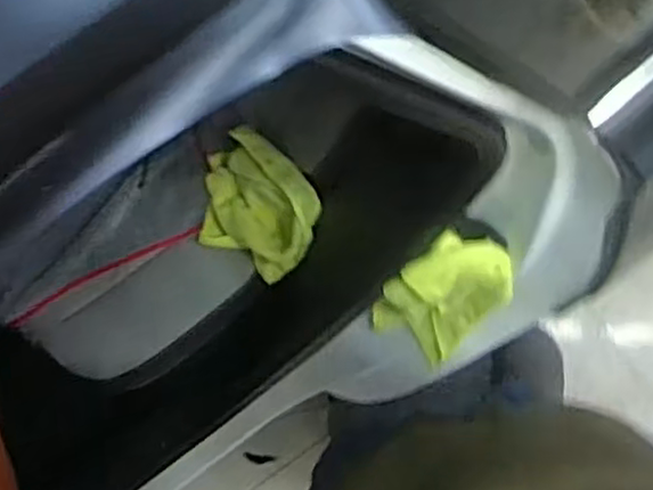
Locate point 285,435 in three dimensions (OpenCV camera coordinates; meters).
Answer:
(-0.106, 0.493, 2.008)

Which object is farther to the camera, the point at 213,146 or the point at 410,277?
the point at 213,146

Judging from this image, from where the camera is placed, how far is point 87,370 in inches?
47.82

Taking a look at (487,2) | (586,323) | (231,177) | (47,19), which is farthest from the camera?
(586,323)

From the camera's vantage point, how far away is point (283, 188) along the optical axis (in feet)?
3.474

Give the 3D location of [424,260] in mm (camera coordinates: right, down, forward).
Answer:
(111, 18, 888)

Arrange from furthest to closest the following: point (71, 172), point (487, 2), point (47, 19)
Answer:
point (487, 2), point (47, 19), point (71, 172)

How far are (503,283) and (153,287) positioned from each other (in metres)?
0.561

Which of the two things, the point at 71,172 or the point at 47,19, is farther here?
the point at 47,19

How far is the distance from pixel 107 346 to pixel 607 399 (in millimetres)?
1285

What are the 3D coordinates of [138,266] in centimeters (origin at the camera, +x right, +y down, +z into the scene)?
(-29.5, 3.3, 121.5)

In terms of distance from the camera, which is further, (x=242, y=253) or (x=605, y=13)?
(x=242, y=253)

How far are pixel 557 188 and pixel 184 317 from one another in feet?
2.137

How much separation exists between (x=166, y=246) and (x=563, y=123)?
0.718 metres

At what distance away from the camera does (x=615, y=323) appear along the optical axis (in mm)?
1912

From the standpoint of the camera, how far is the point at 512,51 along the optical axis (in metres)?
0.643

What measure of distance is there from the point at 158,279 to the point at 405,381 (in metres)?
0.437

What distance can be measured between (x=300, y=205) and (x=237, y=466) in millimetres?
1143

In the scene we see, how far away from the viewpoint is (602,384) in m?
1.917

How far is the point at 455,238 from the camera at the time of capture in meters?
0.886

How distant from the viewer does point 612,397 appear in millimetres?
1946

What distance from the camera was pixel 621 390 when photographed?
193.1 cm

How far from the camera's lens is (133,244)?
1.210 meters
